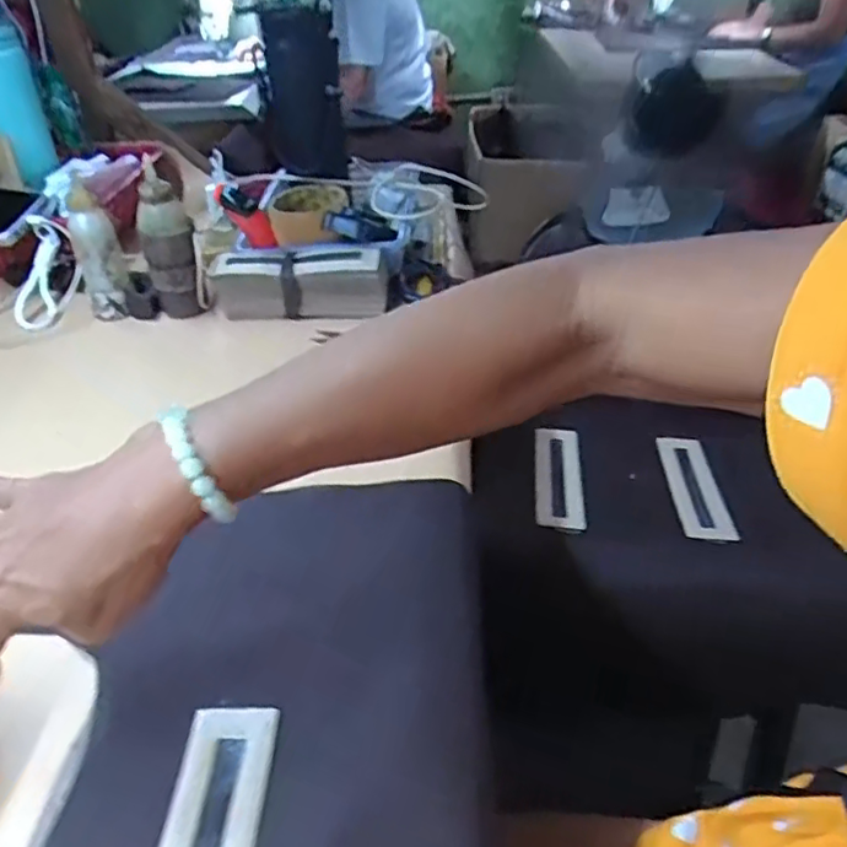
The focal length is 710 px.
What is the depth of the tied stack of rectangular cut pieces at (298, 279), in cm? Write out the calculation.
Endpoints: (209, 282), (389, 282)
Actual size ~ 17.2 cm
Size in pixels = 389 - 209 = 180 px
Depth = focal length * actual size / size in pixels = 710 * 17.2 / 180 = 67.8 cm
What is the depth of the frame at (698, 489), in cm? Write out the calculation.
Endpoints: (670, 437), (714, 542)
Actual size ~ 9.9 cm
Size in pixels = sqrt((714 - 670)**2 + (542 - 437)**2) = 114 px
Depth = focal length * actual size / size in pixels = 710 * 9.9 / 114 = 61.7 cm
